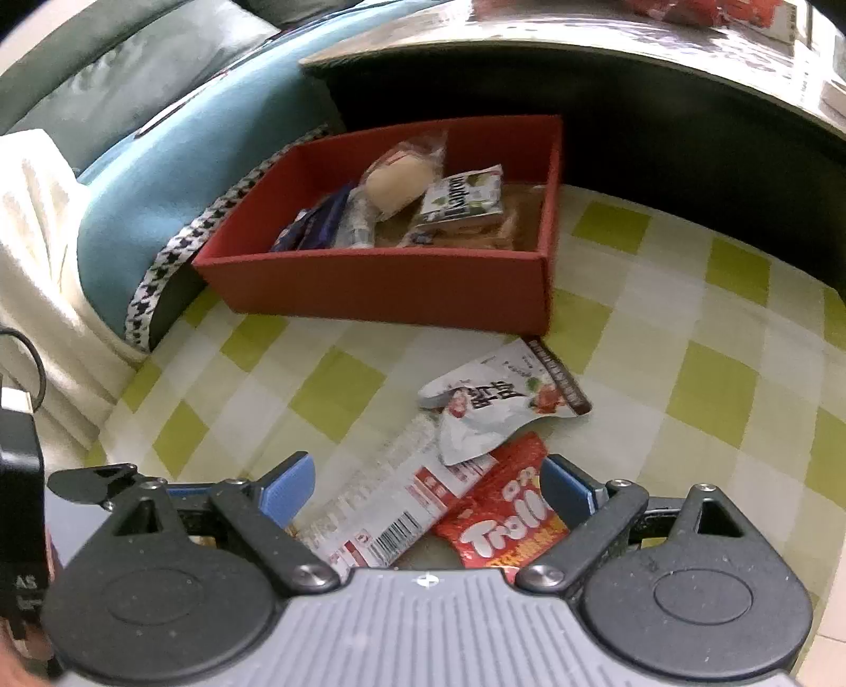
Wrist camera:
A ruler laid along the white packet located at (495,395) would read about 8.2 cm.
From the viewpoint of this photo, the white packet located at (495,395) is 22.1 cm away.
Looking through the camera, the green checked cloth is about 21.0 cm away.
